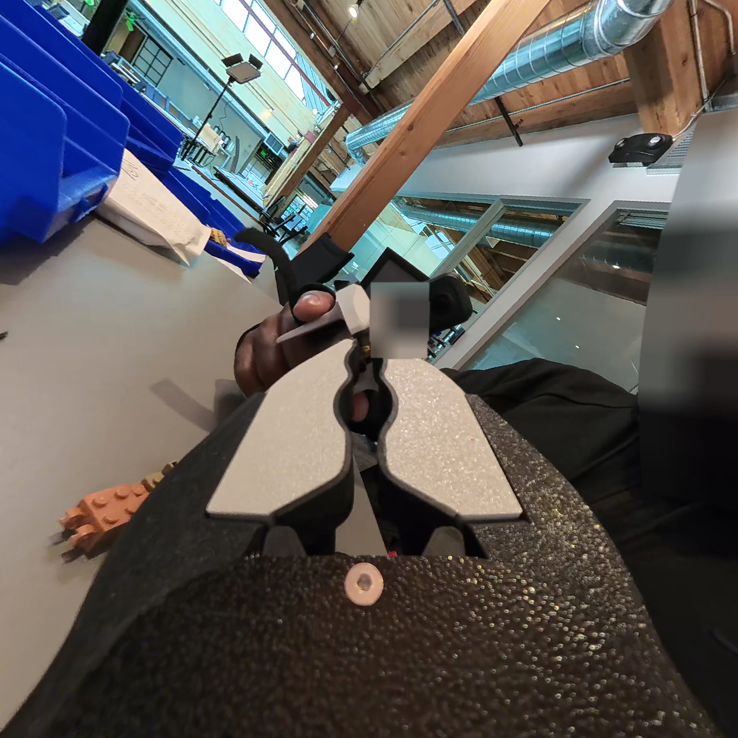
1. Do you think the spot at (591, 290) or the spot at (418, 136) is closer to the camera?
A: the spot at (591, 290)
B: the spot at (418, 136)
B
2. Do you think the spot at (610, 504) or the spot at (330, 55) is closer to the camera?
A: the spot at (330, 55)
B: the spot at (610, 504)
B
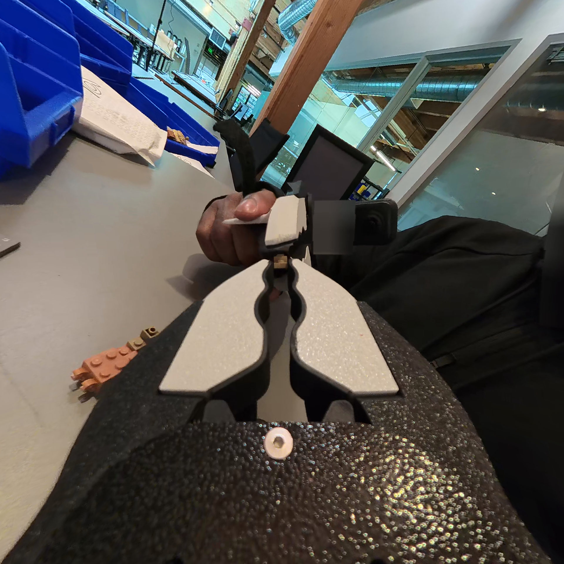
3. Do you think the spot at (484, 322) or the spot at (188, 186) is closer to the camera?
A: the spot at (188, 186)
B: the spot at (484, 322)
B
4. Do you think the spot at (5, 514) or the spot at (302, 130) is closer to the camera?
A: the spot at (5, 514)
B: the spot at (302, 130)
A
